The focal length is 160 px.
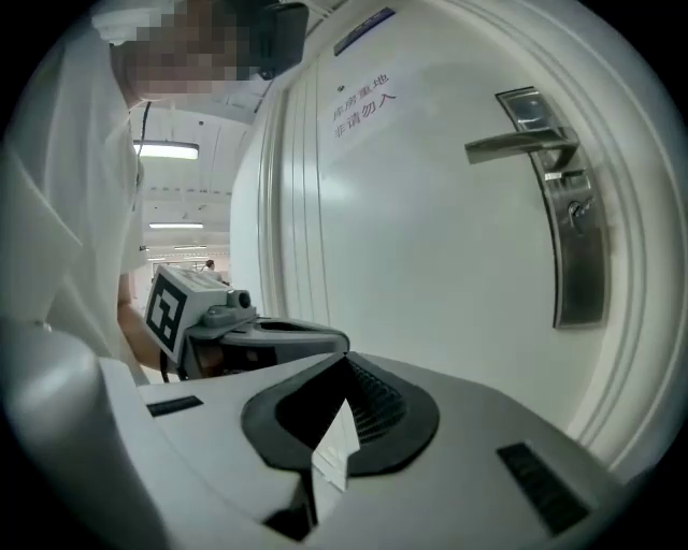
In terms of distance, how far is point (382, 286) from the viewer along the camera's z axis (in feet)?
0.941

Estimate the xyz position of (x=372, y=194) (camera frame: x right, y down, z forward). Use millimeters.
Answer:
(51, -150, 289)

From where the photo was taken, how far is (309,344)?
4.27 inches

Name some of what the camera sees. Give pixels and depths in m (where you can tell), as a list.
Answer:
- white door [430,269]: 0.223 m
- small keyhole [575,208]
- metal lever handle [517,145]
- long lock plate [576,242]

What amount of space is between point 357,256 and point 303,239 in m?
0.223

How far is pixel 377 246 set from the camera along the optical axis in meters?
0.289

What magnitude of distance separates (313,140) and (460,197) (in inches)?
18.76

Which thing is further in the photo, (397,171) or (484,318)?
(397,171)

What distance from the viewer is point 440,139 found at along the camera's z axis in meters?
0.186

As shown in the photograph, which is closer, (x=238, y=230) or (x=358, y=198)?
(x=358, y=198)

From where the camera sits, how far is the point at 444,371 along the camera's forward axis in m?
0.205

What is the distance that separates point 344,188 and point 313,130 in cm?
30.9

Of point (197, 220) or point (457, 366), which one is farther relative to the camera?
point (197, 220)

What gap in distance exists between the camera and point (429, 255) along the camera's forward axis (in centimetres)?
22.3

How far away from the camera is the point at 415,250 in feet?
0.783

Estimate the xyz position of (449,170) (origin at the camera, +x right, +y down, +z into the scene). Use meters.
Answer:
(0.150, -0.150, 0.187)

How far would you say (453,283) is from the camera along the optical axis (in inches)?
7.88

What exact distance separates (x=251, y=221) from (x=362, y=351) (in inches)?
33.67
